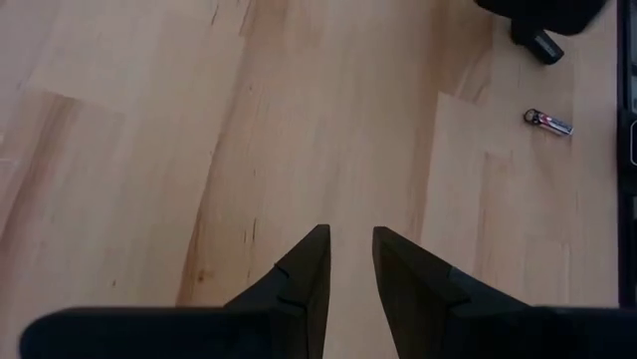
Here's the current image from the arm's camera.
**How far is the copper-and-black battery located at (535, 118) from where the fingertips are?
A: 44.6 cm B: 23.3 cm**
B: 23.3 cm

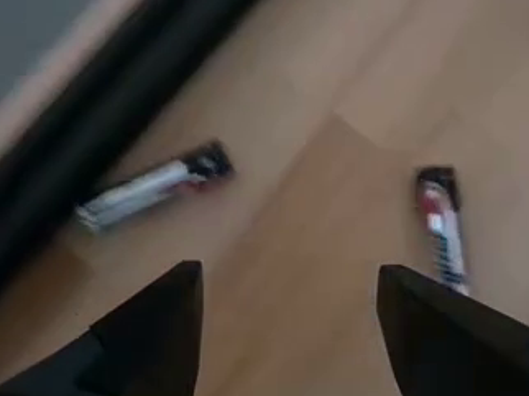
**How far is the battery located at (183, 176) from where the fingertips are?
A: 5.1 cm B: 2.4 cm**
A: 5.1 cm

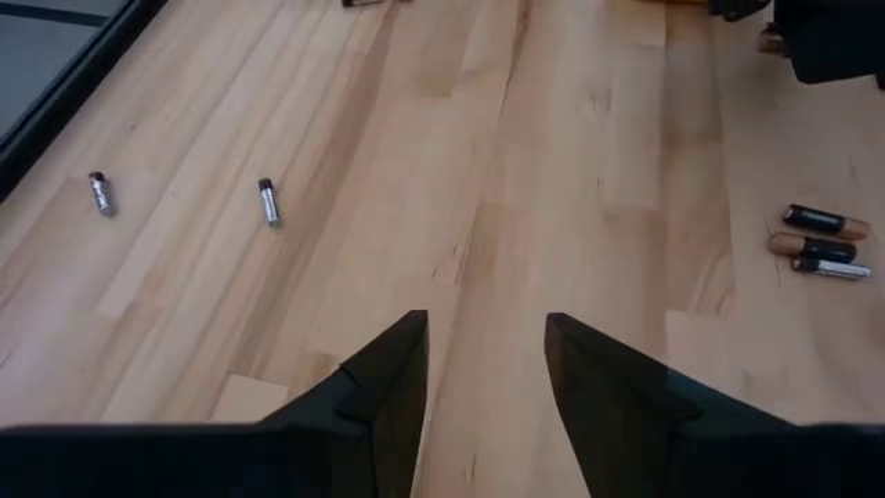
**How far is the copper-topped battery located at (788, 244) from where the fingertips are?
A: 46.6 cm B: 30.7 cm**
B: 30.7 cm

